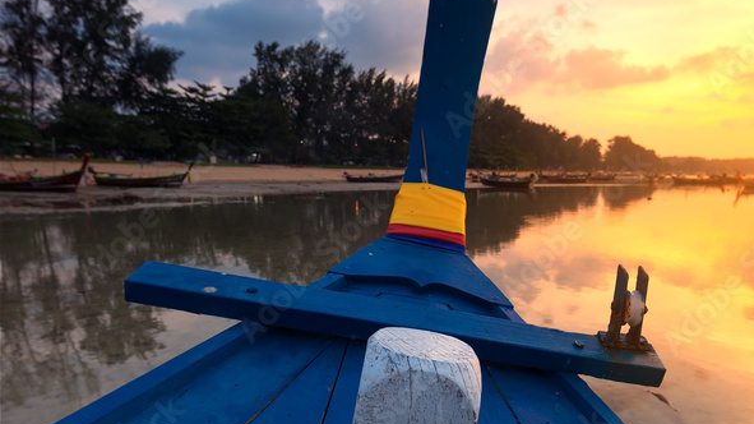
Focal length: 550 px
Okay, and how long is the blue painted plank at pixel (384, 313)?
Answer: 110.4 cm.
